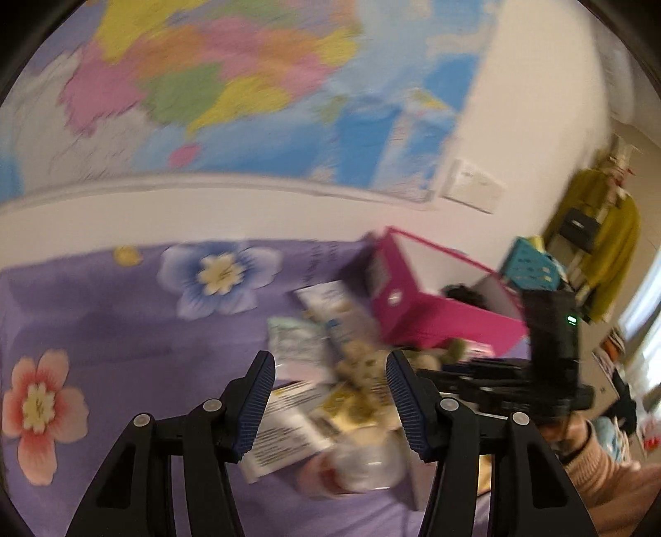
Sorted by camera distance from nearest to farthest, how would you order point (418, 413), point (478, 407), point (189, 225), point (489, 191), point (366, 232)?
point (418, 413) < point (478, 407) < point (189, 225) < point (366, 232) < point (489, 191)

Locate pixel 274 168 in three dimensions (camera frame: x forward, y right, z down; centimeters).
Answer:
(28.8, -7.2, -15.2)

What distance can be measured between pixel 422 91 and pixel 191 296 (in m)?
0.444

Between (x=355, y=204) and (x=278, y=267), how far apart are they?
155mm

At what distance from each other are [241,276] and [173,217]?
126 mm

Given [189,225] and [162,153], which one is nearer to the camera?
[162,153]

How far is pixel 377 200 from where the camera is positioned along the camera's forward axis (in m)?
0.399

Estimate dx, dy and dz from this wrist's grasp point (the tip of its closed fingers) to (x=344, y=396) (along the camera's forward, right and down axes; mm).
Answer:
(105, 13, 70)

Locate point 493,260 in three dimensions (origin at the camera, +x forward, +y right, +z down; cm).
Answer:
(78.8, 58.8, -10.7)

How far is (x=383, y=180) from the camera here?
373 millimetres

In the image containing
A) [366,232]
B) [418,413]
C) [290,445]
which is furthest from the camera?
[366,232]

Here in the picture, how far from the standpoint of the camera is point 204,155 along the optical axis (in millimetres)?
235

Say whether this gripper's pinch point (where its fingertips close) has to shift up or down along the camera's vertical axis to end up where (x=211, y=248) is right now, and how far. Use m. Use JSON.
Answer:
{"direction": "up", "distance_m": 0.088}

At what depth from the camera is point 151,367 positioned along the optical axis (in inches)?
8.38

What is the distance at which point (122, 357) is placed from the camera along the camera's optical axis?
204 mm

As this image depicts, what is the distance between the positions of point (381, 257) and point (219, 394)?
1.020 ft

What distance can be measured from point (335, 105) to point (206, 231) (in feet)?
0.763

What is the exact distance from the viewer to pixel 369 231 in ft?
1.435

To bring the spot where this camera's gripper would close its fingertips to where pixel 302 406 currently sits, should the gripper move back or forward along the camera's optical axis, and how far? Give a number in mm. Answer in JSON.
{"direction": "forward", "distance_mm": 108}

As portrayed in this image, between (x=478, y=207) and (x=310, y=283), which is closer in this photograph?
(x=310, y=283)

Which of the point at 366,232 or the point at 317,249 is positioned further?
the point at 366,232

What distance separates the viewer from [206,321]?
290 mm

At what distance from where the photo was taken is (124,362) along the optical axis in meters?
0.201

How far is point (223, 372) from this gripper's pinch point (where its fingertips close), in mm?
169

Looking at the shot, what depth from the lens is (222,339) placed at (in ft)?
0.907

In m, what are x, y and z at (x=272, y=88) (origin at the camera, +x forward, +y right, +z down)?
(0.213, -0.066, -0.226)

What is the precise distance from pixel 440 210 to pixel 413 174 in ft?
0.428
